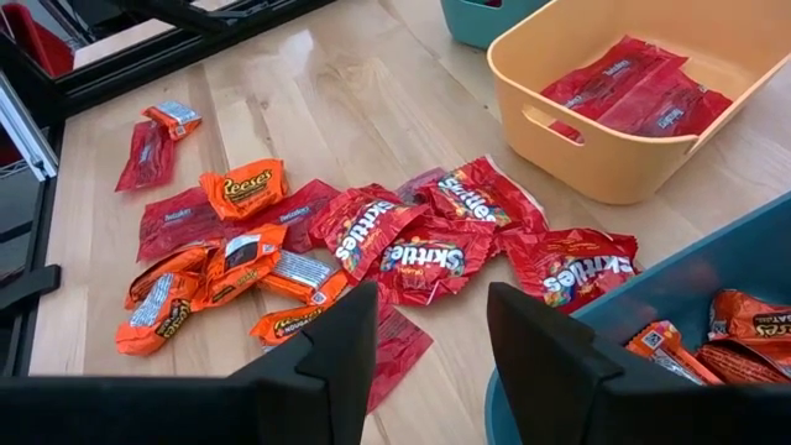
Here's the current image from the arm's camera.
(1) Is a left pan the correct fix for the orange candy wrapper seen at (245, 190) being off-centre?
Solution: Yes
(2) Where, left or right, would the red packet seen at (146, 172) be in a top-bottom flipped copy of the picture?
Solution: Left
